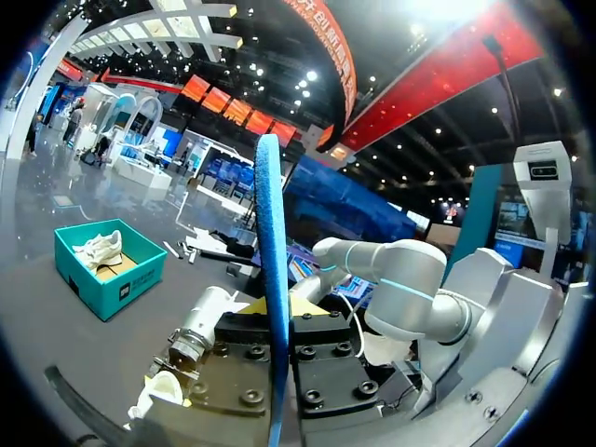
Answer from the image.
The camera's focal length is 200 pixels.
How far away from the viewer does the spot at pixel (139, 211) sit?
107.8 inches

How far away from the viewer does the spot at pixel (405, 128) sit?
192.3 inches

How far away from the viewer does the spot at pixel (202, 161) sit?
245.4 inches

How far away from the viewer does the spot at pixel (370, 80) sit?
153.8 inches

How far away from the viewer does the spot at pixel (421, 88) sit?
111.1 inches

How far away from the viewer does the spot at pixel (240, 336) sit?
2.9 inches

